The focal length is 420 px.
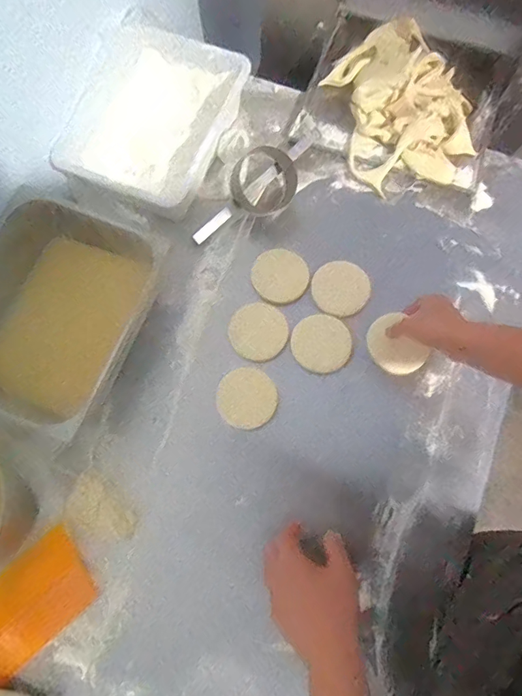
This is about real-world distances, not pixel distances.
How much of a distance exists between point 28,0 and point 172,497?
77.3cm

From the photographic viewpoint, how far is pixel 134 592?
605 mm

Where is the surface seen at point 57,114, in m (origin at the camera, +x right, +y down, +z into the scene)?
(-0.330, -0.379, 0.688)

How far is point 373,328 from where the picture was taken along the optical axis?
27.08 inches

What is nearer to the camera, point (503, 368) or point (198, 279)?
point (503, 368)

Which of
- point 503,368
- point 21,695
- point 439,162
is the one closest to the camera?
point 503,368

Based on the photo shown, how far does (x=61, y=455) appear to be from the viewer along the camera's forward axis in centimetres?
62.6

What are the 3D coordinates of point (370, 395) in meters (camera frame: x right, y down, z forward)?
(0.174, 0.075, 0.671)

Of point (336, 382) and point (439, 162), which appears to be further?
point (439, 162)

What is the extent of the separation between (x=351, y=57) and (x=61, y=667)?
1.109m

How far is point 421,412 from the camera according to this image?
26.04 inches

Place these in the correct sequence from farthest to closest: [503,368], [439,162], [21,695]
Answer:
[439,162], [21,695], [503,368]

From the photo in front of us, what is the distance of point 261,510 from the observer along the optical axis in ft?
2.099

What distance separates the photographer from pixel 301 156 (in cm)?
76.8

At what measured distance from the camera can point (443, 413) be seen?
2.162 ft

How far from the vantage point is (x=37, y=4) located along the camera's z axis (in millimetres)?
637

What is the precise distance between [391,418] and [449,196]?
40.8 cm

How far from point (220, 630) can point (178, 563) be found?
0.105m

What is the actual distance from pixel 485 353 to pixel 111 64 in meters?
0.757

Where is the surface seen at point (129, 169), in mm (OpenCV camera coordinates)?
(-240, -326, 773)

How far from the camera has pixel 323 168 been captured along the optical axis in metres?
0.770

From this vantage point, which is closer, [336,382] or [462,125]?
[336,382]

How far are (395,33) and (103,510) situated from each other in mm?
982
